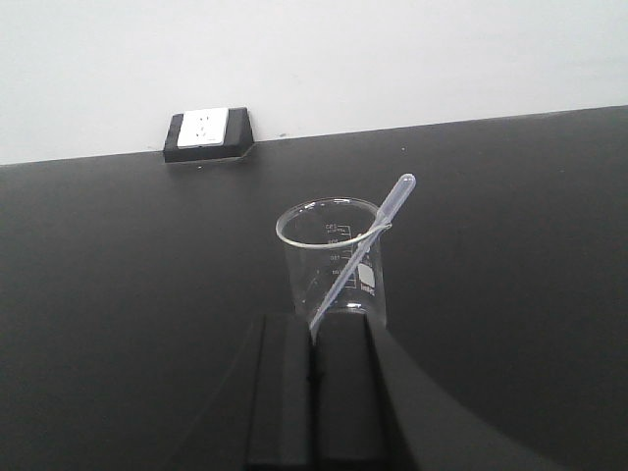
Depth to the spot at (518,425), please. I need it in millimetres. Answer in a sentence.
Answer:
From the lens, the spot at (518,425) is about 262 millimetres away.
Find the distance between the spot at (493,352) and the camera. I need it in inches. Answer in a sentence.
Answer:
The camera sees the spot at (493,352) at a depth of 12.4 inches.
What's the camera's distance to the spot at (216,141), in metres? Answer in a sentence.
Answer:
The spot at (216,141) appears at a camera distance of 0.838 metres.
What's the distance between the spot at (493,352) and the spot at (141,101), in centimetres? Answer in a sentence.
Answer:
Taking depth into account, the spot at (493,352) and the spot at (141,101) are 79.2 centimetres apart.
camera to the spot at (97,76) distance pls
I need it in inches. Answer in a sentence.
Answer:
Along the camera's viewing axis, the spot at (97,76) is 35.1 inches out.
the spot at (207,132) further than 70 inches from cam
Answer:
no
